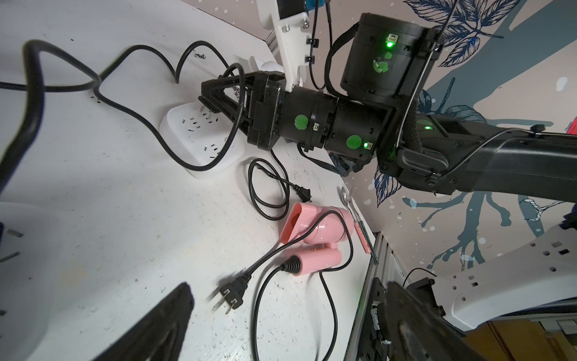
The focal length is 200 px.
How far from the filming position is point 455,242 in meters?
0.59

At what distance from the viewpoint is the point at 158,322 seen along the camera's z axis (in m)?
0.07

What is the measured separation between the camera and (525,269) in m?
0.27

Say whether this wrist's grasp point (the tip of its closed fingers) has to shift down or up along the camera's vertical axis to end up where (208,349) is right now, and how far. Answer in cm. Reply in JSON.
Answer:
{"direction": "down", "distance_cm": 11.2}

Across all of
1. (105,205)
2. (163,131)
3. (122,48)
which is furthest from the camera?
(122,48)

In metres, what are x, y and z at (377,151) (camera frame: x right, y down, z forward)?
(0.101, -0.027, 0.228)

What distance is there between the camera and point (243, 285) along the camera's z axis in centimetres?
24.3

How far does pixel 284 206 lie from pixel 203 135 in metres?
0.19

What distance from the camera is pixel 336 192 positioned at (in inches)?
22.86

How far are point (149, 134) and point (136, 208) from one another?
0.306 ft

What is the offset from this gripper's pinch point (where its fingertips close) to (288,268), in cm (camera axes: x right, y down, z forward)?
(0.2, 7.9, 20.8)

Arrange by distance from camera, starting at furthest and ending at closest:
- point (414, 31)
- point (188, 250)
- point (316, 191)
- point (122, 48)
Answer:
point (316, 191) → point (122, 48) → point (188, 250) → point (414, 31)

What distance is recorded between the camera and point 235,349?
0.22 m

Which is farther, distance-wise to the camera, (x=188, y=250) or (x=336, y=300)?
(x=336, y=300)

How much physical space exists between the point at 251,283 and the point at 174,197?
0.14 metres

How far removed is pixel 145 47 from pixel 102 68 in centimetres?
8.2

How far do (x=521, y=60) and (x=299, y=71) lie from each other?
53.8 centimetres

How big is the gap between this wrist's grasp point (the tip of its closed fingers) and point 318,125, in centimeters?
15.7

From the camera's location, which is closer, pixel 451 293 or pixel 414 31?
pixel 414 31

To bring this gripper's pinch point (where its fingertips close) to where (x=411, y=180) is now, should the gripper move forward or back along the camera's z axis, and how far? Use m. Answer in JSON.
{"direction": "forward", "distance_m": 0.106}

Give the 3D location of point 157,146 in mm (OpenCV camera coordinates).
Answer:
(-163, -36, 255)

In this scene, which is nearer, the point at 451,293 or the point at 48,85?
the point at 48,85

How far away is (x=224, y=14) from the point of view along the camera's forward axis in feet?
1.80

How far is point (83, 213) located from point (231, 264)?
0.508 ft

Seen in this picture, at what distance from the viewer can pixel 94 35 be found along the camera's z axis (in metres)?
0.26

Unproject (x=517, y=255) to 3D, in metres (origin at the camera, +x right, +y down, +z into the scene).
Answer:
(0.317, 0.102, 0.278)

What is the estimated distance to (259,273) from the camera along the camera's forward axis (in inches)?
11.17
